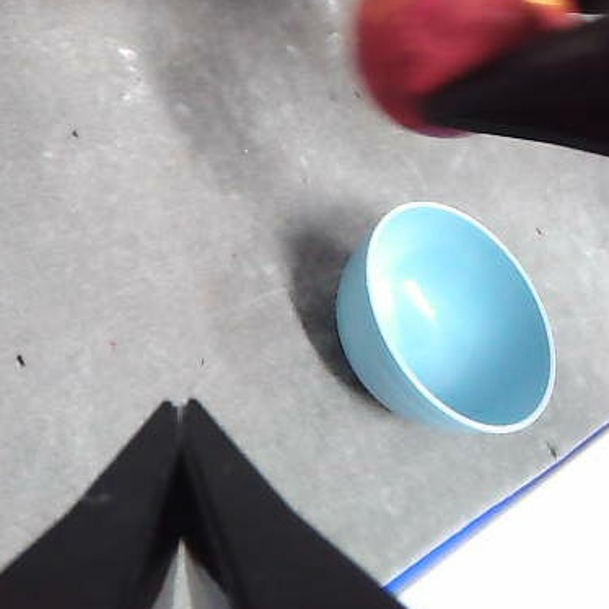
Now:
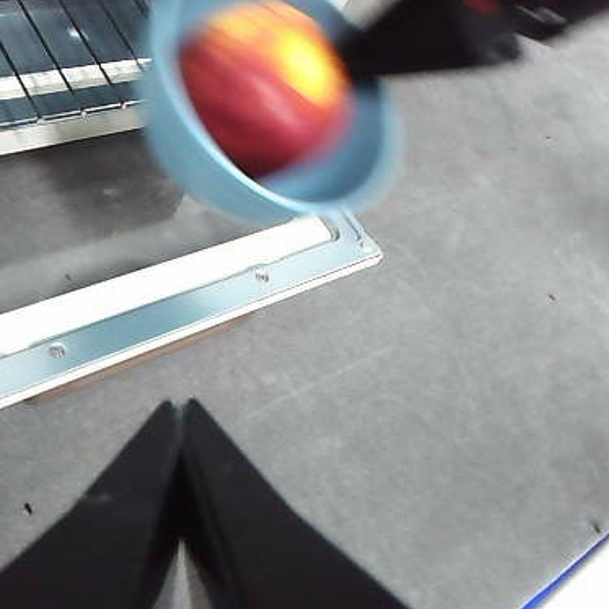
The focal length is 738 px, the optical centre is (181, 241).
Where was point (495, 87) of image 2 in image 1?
hidden
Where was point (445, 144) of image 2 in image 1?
hidden
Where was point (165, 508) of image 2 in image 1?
on the gripper
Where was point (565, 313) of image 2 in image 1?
[549, 249]
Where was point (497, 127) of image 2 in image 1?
hidden
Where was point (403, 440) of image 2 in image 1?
hidden
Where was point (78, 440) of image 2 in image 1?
[76, 300]
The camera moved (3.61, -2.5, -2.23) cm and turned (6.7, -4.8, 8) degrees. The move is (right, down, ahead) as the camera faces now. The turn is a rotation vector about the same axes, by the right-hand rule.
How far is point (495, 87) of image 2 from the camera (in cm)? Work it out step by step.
In image 1: hidden, so can't triangulate
Depth by eye ≈ 67.3 cm
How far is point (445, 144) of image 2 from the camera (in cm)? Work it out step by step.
In image 1: hidden, so can't triangulate
Depth by eye ≈ 59.6 cm
